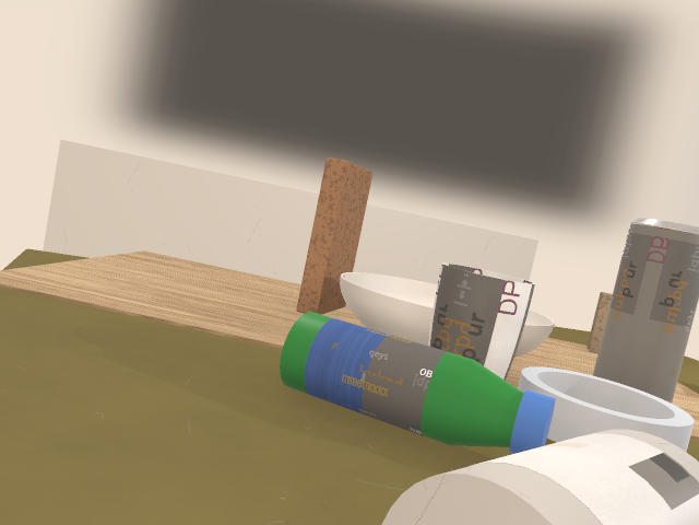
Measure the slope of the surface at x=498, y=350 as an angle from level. 85°.
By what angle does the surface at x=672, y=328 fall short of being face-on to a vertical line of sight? 90°.
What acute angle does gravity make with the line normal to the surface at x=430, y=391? 73°.
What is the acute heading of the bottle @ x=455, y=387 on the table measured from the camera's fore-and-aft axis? 66°.
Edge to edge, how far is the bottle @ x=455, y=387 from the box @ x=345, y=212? 18.5 centimetres.
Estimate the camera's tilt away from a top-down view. 85°.
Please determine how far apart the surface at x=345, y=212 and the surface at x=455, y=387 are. 29.7 centimetres.
